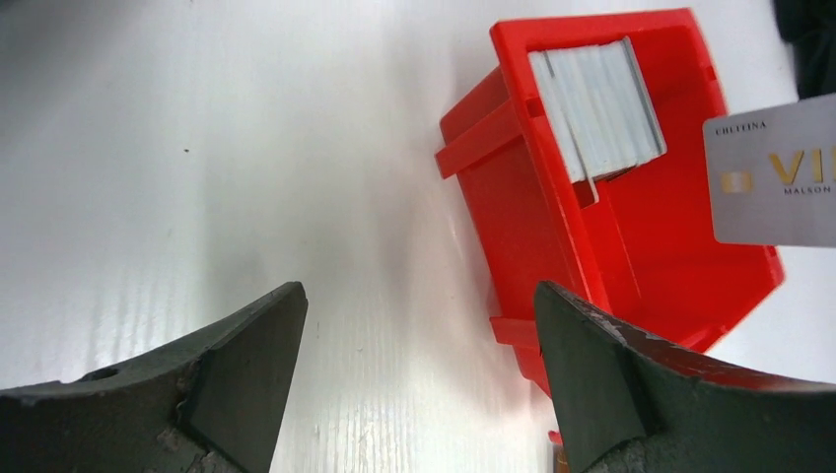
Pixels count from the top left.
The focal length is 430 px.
Hit the red plastic bin at 628,248 from its right side, as seen in the image: would it move toward the picture's middle?

Yes

If this photo were printed and then turned round through a full circle, which side would the silvery credit card at 770,145 be on, left or right?

Right

Which of the image's two halves, right or left, should you print if you want the silvery credit card at 770,145 in the print?

Right

